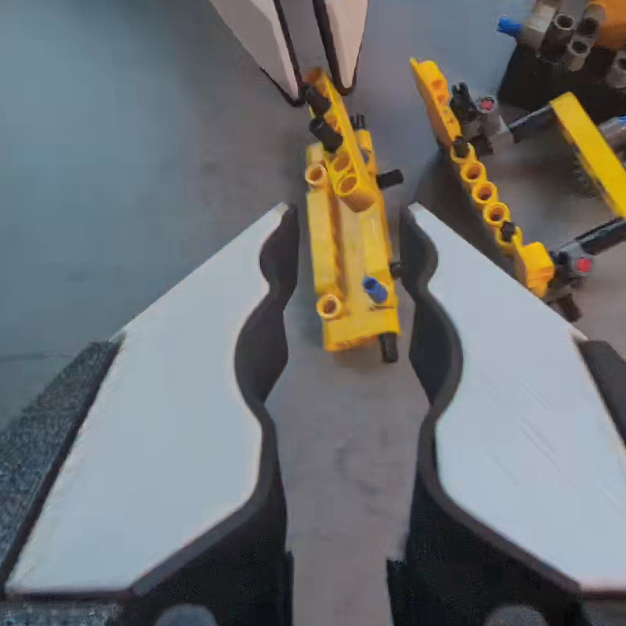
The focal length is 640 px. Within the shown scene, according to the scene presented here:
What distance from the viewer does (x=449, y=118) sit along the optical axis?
19.3 cm

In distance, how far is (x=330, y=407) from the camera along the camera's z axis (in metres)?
0.191

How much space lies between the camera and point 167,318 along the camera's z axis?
3.97 inches

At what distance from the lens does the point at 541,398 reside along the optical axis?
3.29 inches

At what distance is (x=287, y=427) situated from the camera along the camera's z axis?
0.189 m

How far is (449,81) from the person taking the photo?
0.781 feet

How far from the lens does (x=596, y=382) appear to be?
0.085 metres
